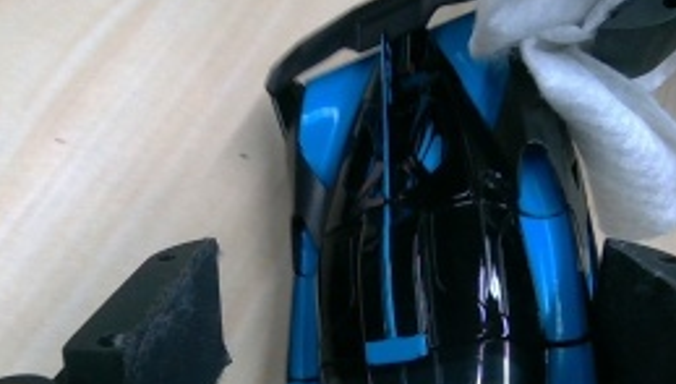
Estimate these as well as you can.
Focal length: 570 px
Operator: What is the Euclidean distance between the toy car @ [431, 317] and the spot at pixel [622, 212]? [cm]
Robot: ~4.0 cm
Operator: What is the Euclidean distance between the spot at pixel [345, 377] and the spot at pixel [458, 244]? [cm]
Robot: ~3.1 cm
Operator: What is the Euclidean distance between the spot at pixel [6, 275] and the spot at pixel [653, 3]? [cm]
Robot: ~14.8 cm
